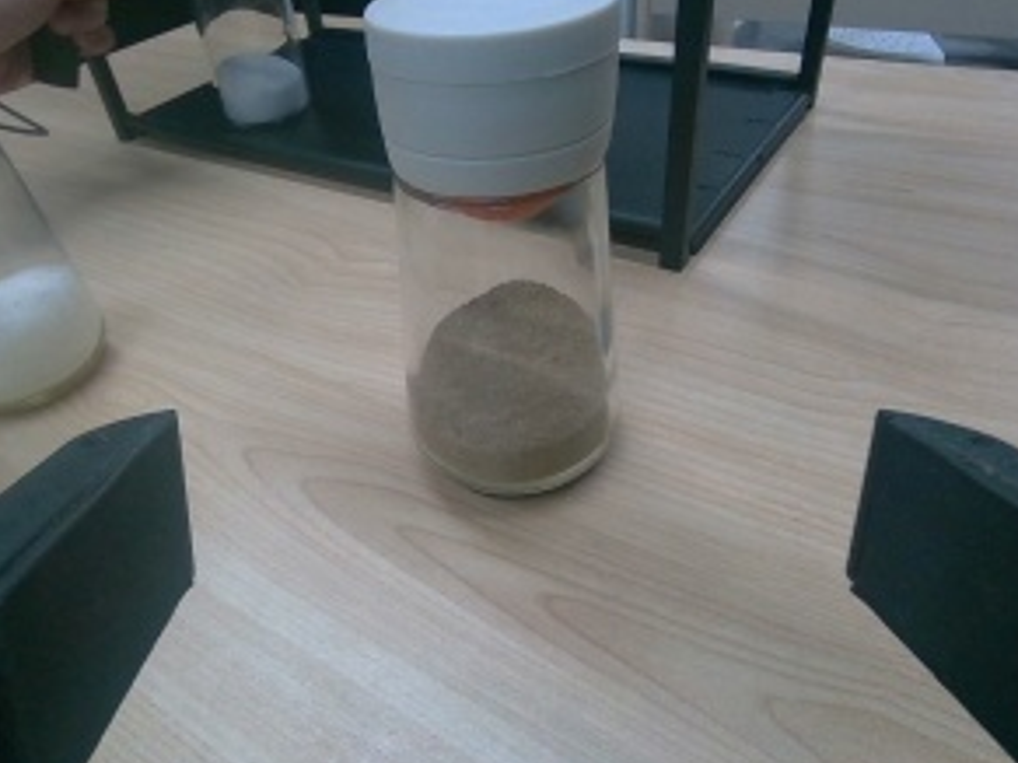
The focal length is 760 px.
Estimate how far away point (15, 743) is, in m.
0.06
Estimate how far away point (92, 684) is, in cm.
7.3
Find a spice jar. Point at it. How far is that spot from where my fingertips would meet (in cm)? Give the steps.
Where the fingertips would meet: at (514, 437), depth ~ 11.2 cm
Spice jar: at (495, 43), depth ~ 15.1 cm
Ahead = object depth - fingertip depth = 15.1 - 11.2 = 3.9 cm
Right of the fingertips ~ -0.1 cm
Down from the fingertips ~ -7.6 cm
Total distance = sqrt(ahead**2 + right**2 + down**2) = sqrt(3.9**2 + (-0.1)**2 + (-7.6)**2) = 8.5 cm
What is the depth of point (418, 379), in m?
0.23
